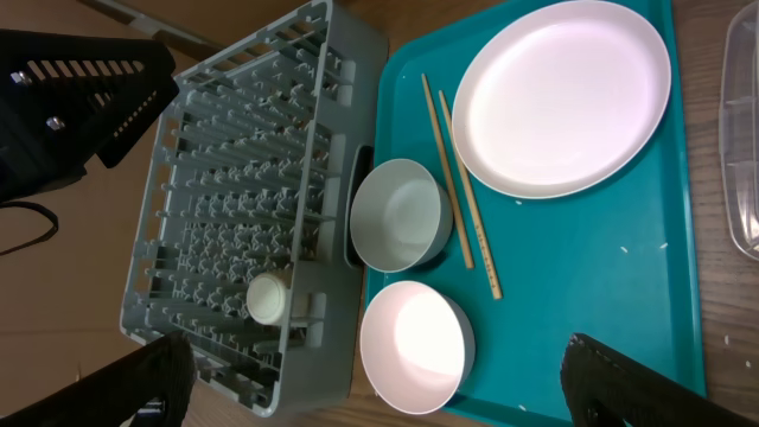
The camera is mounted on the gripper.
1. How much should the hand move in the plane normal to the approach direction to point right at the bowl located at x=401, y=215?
2.8 centimetres to the right and 12.1 centimetres down.
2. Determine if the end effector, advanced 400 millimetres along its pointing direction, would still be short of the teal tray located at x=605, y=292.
No.
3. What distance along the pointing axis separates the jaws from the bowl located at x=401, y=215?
About 33.9 centimetres.
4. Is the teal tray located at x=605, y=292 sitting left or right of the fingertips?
Right.
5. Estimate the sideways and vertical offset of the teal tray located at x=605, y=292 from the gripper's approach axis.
18.4 centimetres to the right and 11.6 centimetres down.
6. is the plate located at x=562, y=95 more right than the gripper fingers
Yes.
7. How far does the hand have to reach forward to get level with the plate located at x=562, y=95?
About 29.8 centimetres.
